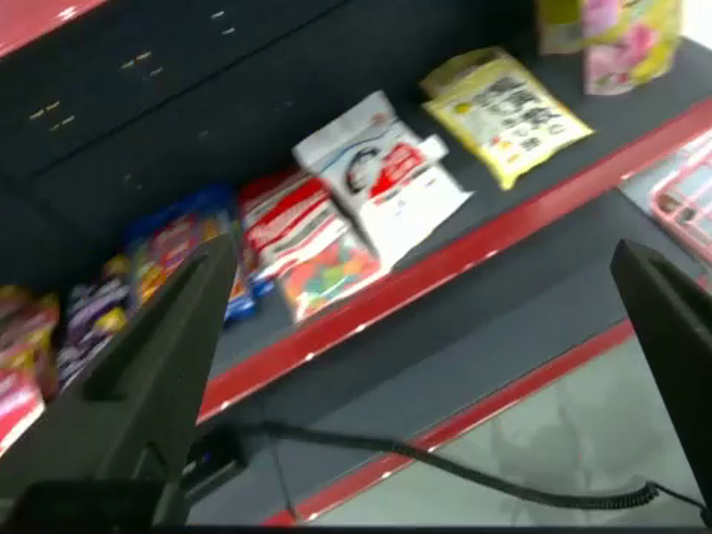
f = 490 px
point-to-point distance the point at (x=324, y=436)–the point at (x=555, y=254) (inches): 23
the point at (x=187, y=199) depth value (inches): 29
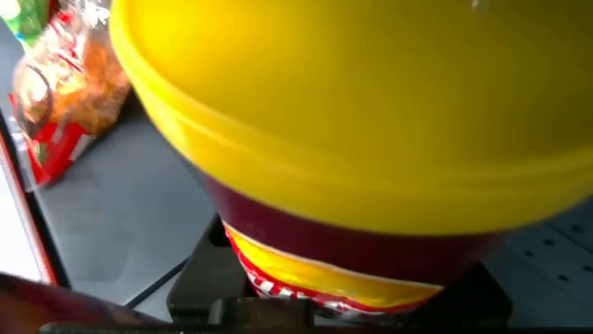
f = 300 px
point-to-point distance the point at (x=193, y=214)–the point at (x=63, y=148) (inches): 6
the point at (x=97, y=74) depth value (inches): 11
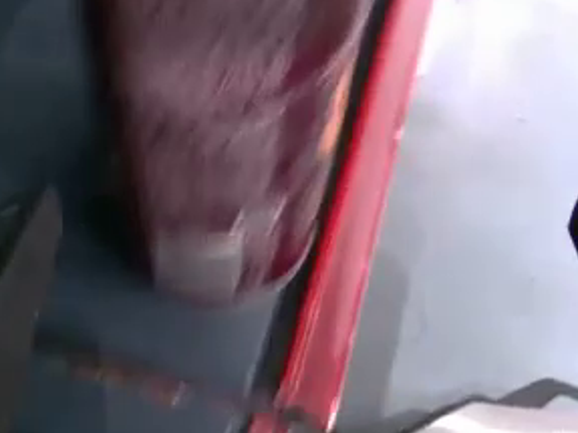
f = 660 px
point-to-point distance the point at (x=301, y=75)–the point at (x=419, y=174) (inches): 52
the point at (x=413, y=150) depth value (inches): 58
